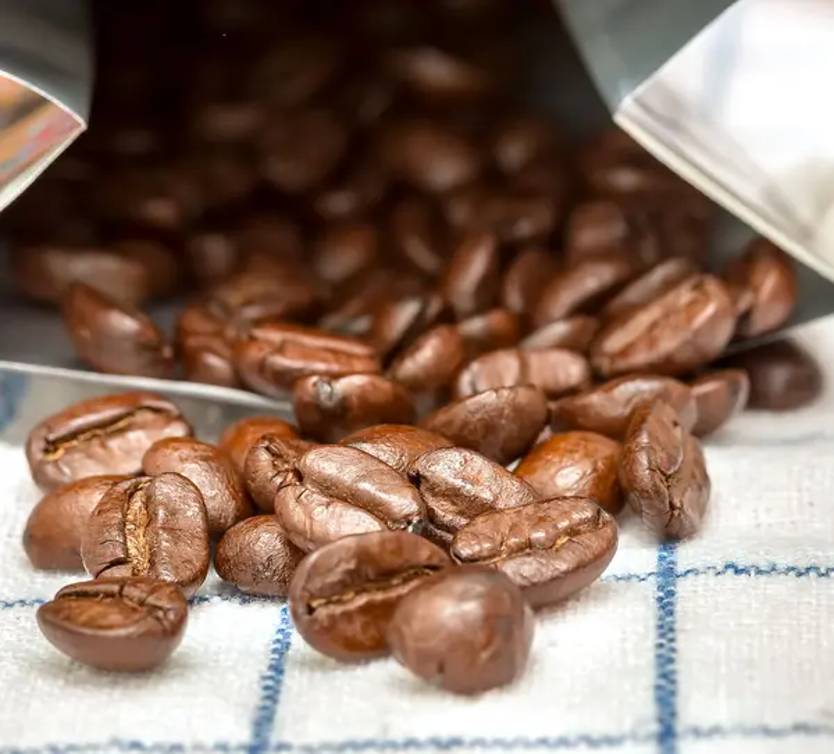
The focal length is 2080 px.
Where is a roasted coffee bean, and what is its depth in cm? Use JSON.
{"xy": [100, 438], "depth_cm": 15.8}
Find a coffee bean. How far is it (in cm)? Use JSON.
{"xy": [542, 546], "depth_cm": 13.7}
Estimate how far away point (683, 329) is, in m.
0.162
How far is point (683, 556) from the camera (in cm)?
14.5
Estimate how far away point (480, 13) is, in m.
0.208
